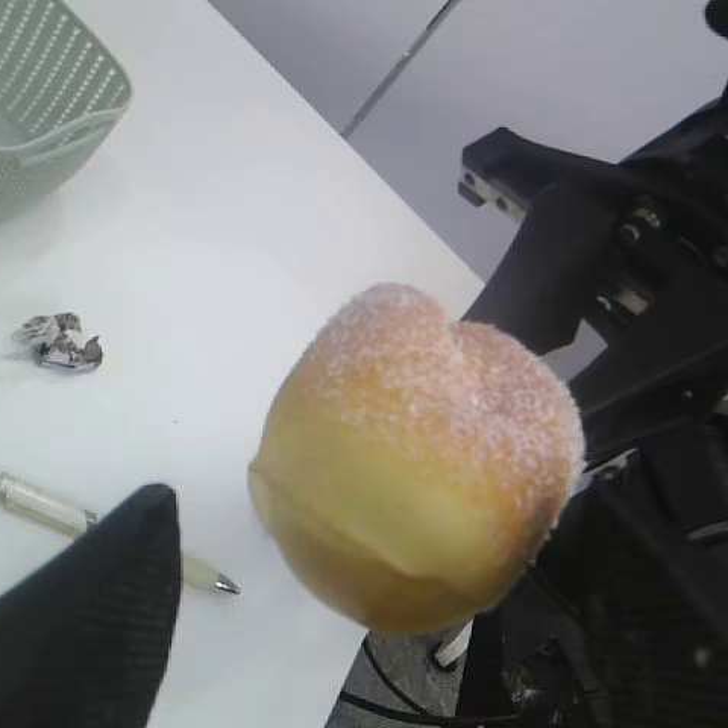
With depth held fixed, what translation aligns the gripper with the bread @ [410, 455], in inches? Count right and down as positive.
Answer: [0.2, -0.7]
